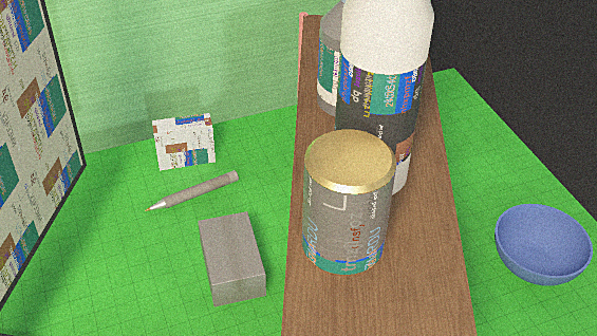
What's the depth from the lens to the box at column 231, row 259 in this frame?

About 890 mm.

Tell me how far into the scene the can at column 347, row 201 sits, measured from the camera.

About 538 mm.

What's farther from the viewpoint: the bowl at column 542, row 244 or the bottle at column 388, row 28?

The bowl.

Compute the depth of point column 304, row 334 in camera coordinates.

About 567 mm.

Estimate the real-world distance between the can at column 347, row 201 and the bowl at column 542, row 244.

About 532 mm.

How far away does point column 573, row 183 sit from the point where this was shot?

About 2061 mm.

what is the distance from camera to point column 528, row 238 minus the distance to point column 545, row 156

About -1168 mm.

